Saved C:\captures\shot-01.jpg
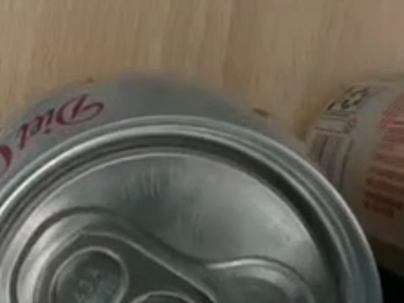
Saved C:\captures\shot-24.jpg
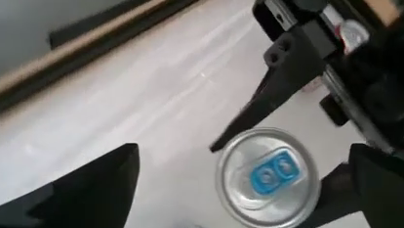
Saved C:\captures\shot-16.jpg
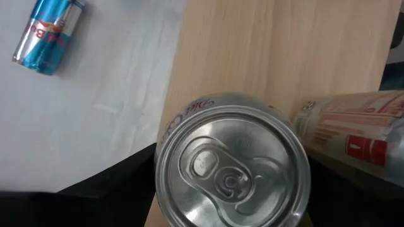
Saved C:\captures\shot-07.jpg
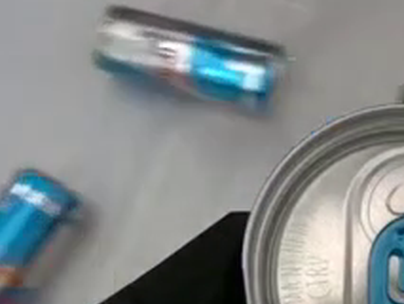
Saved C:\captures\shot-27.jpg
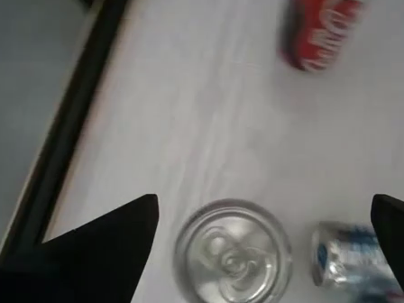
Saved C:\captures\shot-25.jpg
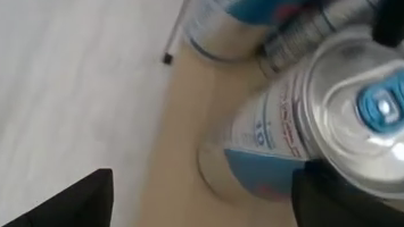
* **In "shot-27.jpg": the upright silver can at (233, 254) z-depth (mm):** 138
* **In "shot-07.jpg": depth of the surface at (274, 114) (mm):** 480
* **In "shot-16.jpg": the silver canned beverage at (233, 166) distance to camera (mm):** 82
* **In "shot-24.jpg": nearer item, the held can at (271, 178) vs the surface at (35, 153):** held can at (271, 178)
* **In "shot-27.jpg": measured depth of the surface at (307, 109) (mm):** 276
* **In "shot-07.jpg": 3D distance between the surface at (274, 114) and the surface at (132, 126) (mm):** 108
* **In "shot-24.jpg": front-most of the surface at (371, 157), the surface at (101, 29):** surface at (371, 157)
